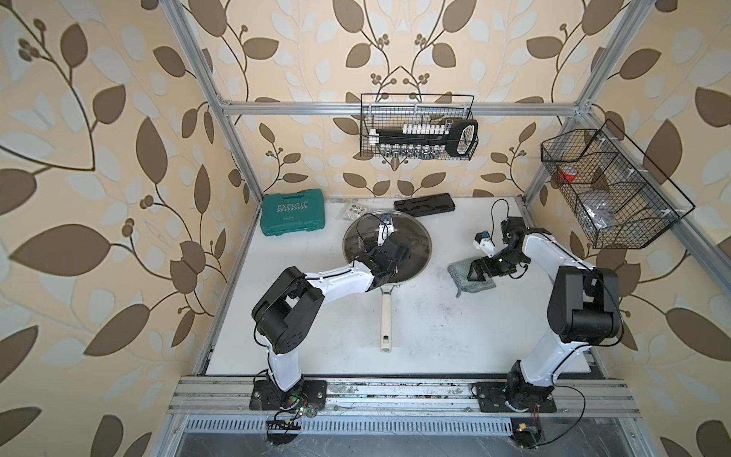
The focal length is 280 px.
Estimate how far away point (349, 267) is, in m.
0.62
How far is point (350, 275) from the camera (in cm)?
59.8
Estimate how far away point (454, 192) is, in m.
1.24
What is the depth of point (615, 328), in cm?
48.7
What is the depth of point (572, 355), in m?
0.54
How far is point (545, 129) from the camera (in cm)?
101.1
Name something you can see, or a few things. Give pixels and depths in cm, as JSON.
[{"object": "aluminium front rail", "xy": [195, 395], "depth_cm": 76.5}, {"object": "clear plastic bag", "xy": [602, 214], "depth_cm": 73.7}, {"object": "black socket holder tool", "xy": [456, 138], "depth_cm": 85.1}, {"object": "green tool case", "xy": [304, 209], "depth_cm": 112.5}]
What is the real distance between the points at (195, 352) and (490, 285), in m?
0.96
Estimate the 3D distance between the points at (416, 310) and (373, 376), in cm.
23.5
